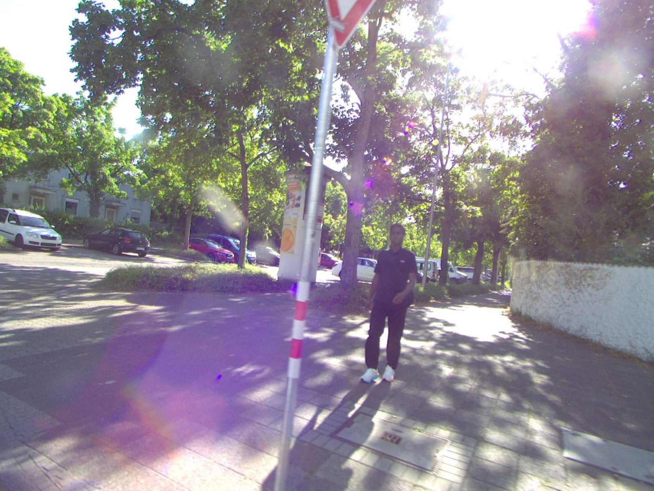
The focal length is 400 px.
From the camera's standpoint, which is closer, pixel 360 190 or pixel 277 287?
pixel 360 190

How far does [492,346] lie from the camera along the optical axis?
6.96 metres

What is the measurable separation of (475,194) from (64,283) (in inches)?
970

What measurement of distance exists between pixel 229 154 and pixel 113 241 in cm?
1019

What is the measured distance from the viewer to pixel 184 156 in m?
13.1

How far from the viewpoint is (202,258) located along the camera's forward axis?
2581 centimetres

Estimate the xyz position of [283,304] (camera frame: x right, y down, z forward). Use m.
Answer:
(-1.01, 1.32, 9.30)

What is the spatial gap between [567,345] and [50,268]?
13.4 metres

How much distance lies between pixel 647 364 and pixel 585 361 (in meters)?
1.28

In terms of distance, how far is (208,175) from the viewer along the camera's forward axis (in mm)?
16726

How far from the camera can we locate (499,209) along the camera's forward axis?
25.1m

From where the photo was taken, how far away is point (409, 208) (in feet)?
72.3

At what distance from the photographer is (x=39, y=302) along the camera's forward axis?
23.2ft

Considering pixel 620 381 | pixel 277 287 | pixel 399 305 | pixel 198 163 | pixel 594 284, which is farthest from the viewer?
pixel 198 163

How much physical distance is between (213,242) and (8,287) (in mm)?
20574

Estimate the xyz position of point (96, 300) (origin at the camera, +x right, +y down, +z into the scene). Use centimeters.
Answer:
(-457, 105, 779)

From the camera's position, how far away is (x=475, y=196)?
88.9 ft

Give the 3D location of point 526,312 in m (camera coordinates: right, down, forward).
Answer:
(5.38, 1.75, 11.08)

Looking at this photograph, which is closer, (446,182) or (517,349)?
(517,349)

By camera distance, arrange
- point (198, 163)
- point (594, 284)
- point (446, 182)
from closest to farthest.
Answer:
1. point (594, 284)
2. point (198, 163)
3. point (446, 182)

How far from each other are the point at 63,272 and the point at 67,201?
3080 centimetres

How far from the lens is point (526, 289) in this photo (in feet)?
37.1

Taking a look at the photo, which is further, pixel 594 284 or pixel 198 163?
pixel 198 163
